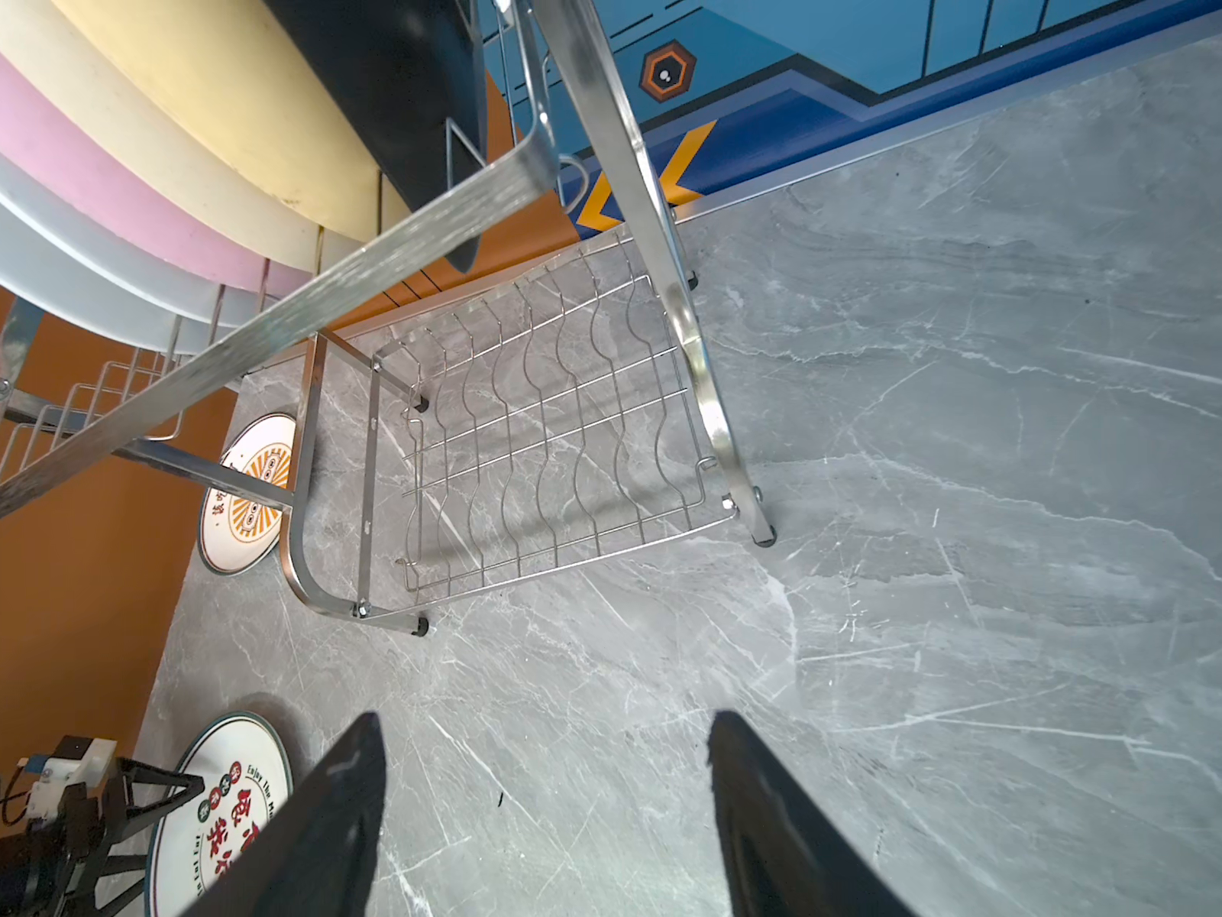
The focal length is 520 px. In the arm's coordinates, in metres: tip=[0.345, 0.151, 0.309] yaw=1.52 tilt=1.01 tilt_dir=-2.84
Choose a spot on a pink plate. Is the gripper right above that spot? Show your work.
Pink plate: pixel (41, 128)
Spot straight below the gripper: (762, 718)
Gap right in the image ≈ -0.087 m
Gap up in the image ≈ 0.119 m
Image right, in the arm's axes = (cos(yaw), sin(yaw)) = (cos(1.52), sin(1.52)) = (0.051, 0.999)
Image up, in the arm's axes = (-sin(yaw), cos(yaw)) = (-0.999, 0.051)
Move = gap right × image right + gap up × image up = -0.087 × (0.051, 0.999) + 0.119 × (-0.999, 0.051) = (-0.123, -0.081) m
Target = tip + move = (0.345, 0.151) + (-0.123, -0.081) = (0.222, 0.070) m
Distance to move = √((-0.123)² + (-0.081)²) = 0.147 m
Lined up (within 0.02 m)? 0.147 ≥ 0.02, so no
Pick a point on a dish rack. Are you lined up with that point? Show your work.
Dish rack: pixel (560, 415)
Spot straight below the gripper: (762, 718)
Gap right in the image ≈ -0.139 m
Gap up in the image ≈ 0.243 m
Image right, in the arm's axes = (cos(yaw), sin(yaw)) = (cos(1.52), sin(1.52)) = (0.051, 0.999)
Image up, in the arm's axes = (-sin(yaw), cos(yaw)) = (-0.999, 0.051)
Move = gap right × image right + gap up × image up = -0.139 × (0.051, 0.999) + 0.243 × (-0.999, 0.051) = (-0.250, -0.126) m
Target = tip + move = (0.345, 0.151) + (-0.250, -0.126) = (0.095, 0.025) m
Distance to move = √((-0.250)² + (-0.126)²) = 0.280 m
Lined up (within 0.02 m)? 0.280 ≥ 0.02, so no
